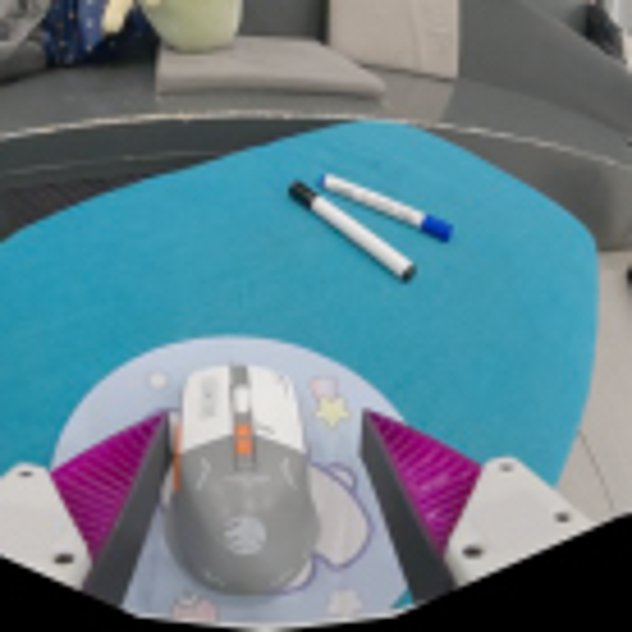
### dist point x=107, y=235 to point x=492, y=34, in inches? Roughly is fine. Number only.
60

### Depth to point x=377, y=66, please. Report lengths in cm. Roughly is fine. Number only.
99

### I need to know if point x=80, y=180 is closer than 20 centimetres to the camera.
no

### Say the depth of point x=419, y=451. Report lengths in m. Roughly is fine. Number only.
0.13

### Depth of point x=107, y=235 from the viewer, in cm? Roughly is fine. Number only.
30

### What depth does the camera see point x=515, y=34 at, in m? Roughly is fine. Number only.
1.13

